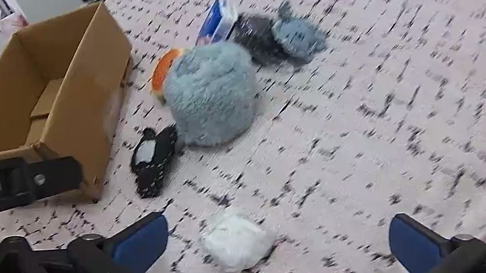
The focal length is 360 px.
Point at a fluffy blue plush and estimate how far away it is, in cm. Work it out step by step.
Pixel: (211, 96)
Endpoints: (170, 112), (254, 66)
Size in pixels = √((254 − 170)² + (112 − 66)²) = 96 px
Actual size ≈ 7.9 cm
Depth = focal length × actual size / size in pixels = 360 × 7.9 / 96 = 29.6 cm
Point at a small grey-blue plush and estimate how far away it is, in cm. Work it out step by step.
Pixel: (296, 35)
Endpoints: (275, 20), (316, 53)
Size in pixels = √((316 − 275)² + (53 − 20)²) = 53 px
Actual size ≈ 5.3 cm
Depth = focal length × actual size / size in pixels = 360 × 5.3 / 53 = 36.0 cm
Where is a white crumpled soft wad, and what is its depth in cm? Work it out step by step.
Pixel: (238, 242)
Endpoints: (204, 229), (263, 258)
Size in pixels = √((263 − 204)² + (258 − 229)²) = 66 px
Actual size ≈ 4.5 cm
Depth = focal length × actual size / size in pixels = 360 × 4.5 / 66 = 24.5 cm
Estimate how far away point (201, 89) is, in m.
0.270
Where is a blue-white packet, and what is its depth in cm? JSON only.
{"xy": [218, 20], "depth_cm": 33.3}
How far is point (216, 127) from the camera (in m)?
0.284
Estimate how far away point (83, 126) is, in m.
0.289
